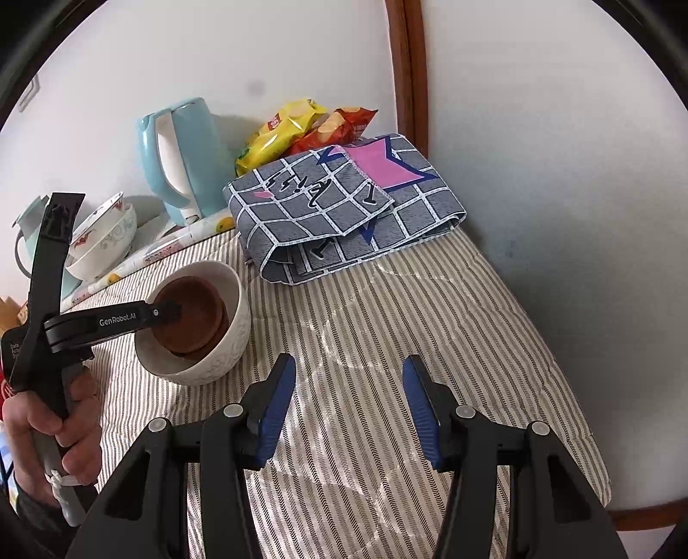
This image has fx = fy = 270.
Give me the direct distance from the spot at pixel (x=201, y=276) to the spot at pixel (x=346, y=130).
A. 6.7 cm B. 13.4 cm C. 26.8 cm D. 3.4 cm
C
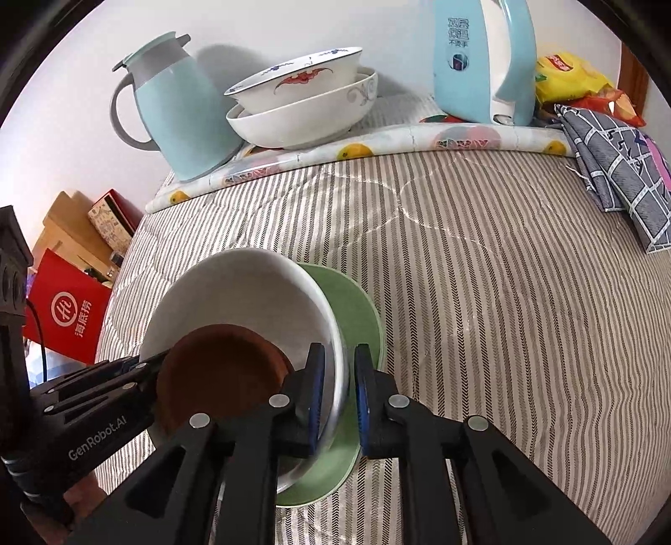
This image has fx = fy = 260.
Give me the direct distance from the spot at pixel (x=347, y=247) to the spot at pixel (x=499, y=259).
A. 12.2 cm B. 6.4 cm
A
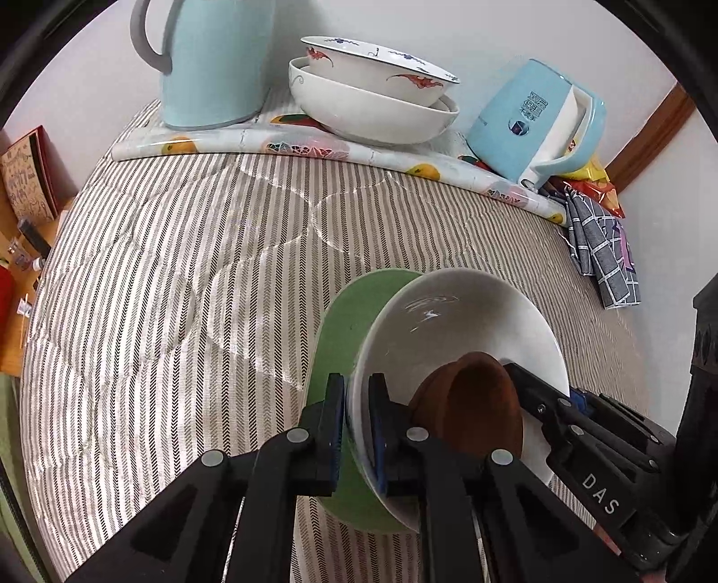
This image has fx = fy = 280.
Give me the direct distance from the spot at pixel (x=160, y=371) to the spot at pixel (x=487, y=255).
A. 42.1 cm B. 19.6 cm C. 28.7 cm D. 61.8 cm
C
